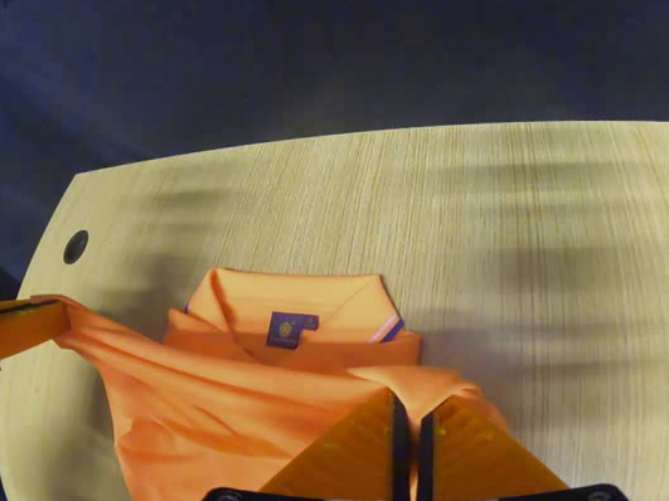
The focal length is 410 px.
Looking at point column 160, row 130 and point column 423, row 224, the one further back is point column 160, row 130.
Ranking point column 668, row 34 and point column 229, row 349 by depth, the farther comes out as point column 229, row 349.
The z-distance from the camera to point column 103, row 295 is 40 centimeters.
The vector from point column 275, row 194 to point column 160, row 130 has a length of 19 centimeters.
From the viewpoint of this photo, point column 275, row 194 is 38 centimeters away.
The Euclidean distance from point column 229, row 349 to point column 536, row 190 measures 27 centimeters.
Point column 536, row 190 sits 28 centimeters from the camera.
